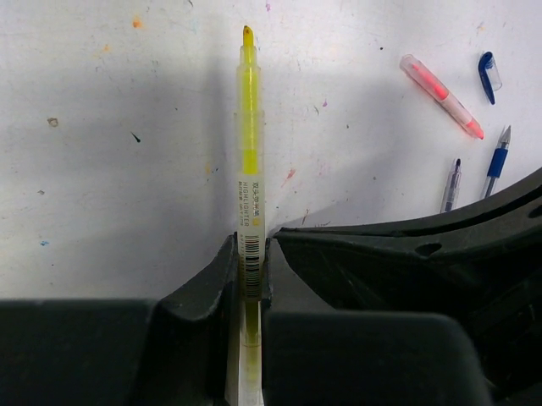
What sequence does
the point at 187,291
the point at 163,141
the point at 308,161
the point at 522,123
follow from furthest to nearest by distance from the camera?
the point at 522,123 > the point at 308,161 > the point at 163,141 > the point at 187,291

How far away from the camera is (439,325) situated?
3.4 centimetres

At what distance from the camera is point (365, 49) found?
18.4 centimetres

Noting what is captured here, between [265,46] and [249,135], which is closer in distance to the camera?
[249,135]

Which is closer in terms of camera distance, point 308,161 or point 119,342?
point 119,342

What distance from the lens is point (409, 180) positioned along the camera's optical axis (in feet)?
0.794

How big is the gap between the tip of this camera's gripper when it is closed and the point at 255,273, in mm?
31

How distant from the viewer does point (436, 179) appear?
0.267 meters

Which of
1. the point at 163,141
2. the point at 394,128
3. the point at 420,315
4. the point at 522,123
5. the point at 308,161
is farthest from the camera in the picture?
the point at 522,123

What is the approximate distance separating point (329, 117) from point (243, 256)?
9.9cm

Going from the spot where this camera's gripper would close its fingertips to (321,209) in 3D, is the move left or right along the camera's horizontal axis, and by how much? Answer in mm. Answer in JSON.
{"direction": "right", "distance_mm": 35}

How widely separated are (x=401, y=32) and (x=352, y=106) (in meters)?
0.061

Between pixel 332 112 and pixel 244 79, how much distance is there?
87 mm

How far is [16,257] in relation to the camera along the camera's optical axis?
0.106 m

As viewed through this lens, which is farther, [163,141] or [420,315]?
[163,141]

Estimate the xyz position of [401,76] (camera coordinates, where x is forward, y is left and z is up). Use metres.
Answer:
(0.210, -0.084, 0.082)

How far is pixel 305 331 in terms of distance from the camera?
0.114 feet

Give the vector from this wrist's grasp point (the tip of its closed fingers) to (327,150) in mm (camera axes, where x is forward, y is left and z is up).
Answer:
(34, -38, 48)

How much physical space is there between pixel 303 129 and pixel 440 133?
5.74 inches

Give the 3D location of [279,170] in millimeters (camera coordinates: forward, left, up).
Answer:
(165, -5, 17)

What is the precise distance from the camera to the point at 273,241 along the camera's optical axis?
138 millimetres

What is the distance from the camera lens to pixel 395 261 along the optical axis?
0.397 feet

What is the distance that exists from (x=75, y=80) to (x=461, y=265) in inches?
5.33

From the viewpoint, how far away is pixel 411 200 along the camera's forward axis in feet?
0.821

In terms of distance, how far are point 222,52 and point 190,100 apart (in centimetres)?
2.4

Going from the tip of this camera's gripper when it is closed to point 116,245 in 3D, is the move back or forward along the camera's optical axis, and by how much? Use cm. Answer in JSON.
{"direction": "back", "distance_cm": 2.5}

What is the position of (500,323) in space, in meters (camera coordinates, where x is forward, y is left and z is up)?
(0.095, -0.067, -0.034)
